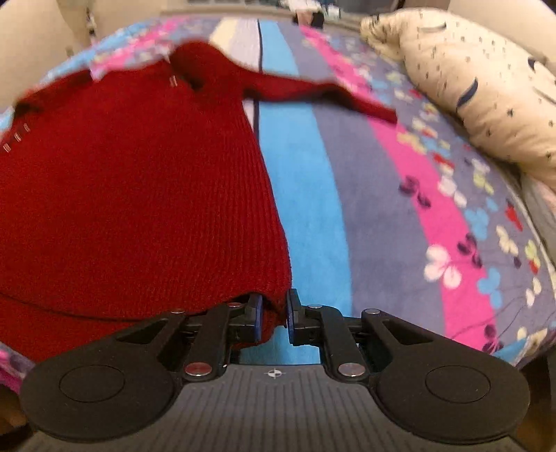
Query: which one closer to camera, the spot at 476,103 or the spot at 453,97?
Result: the spot at 476,103
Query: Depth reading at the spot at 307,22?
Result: about 147.6 centimeters
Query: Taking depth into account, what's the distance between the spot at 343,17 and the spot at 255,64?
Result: about 171.4 centimeters
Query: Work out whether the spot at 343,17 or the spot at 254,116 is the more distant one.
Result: the spot at 343,17
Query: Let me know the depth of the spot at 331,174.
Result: about 34.4 centimeters
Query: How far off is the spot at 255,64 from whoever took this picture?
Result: about 60.0 centimeters
